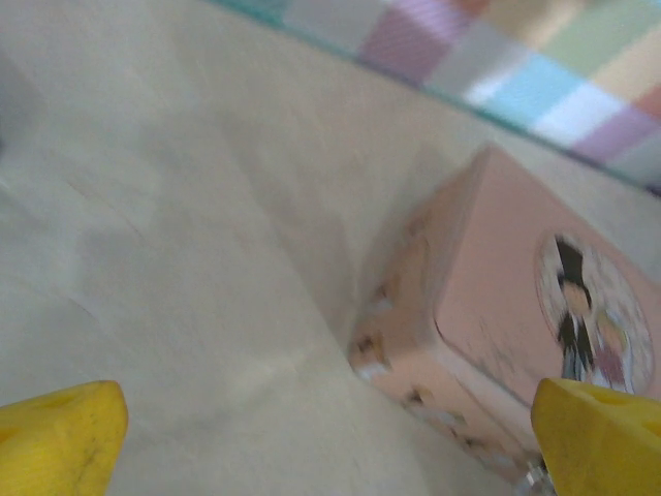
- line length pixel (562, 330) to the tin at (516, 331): 41 millimetres.
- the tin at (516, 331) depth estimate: 225 millimetres.
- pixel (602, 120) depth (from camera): 529 millimetres.
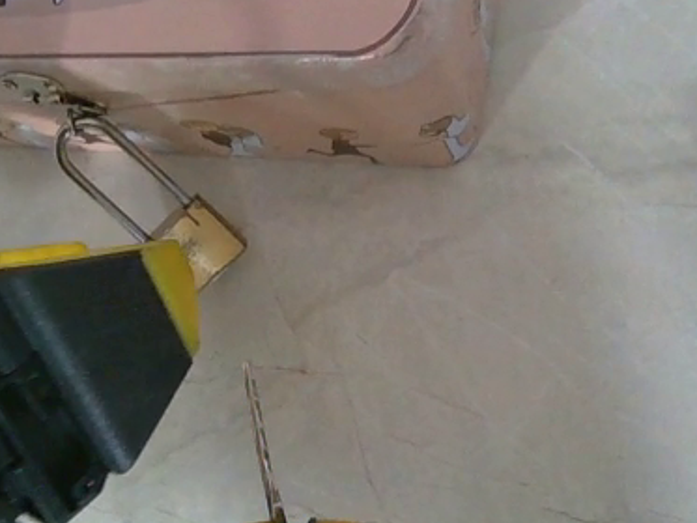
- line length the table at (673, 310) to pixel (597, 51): 86 millimetres.
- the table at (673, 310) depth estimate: 222 millimetres.
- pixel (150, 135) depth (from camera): 263 millimetres.
